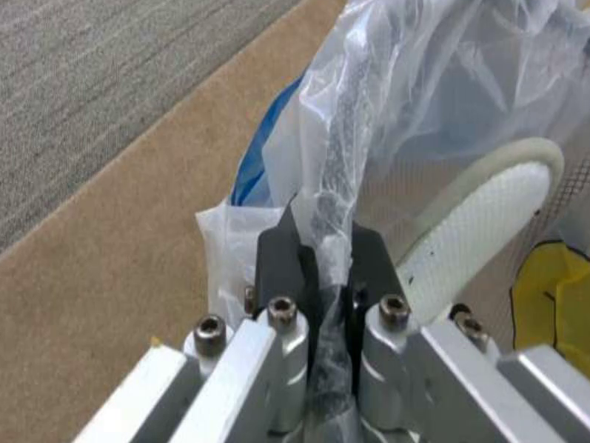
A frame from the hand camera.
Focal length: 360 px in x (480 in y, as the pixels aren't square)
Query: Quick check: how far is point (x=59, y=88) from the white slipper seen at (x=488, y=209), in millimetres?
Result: 646
